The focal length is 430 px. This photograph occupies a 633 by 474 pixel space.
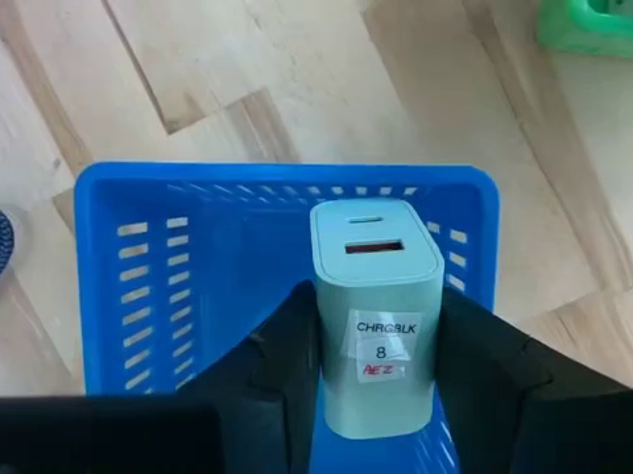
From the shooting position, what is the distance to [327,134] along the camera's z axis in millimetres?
166

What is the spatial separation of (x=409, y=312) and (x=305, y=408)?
1.05 inches

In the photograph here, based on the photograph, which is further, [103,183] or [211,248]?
[211,248]

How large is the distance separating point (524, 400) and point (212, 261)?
5.21 inches

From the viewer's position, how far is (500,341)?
0.074 m

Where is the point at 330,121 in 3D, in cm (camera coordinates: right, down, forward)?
(0.6, -4.4, 16.6)

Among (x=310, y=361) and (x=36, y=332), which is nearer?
(x=310, y=361)

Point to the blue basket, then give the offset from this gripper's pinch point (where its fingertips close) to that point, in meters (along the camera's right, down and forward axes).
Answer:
[186, 285], offset (-0.065, 0.000, 0.055)

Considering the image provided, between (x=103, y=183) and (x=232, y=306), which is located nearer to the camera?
(x=103, y=183)

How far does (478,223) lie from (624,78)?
102 mm

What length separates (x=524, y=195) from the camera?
16.1 centimetres

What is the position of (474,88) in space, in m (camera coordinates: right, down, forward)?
(0.059, -0.056, 0.158)

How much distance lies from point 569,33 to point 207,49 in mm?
126

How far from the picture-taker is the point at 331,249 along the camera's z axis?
0.303 feet

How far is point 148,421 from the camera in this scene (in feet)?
0.114

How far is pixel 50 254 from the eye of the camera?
18.4cm

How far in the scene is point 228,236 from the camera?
0.171 metres

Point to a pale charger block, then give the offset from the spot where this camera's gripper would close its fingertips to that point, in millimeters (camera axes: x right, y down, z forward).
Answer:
(375,285), offset (-6, -9, -27)

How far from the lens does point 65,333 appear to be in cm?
18.8
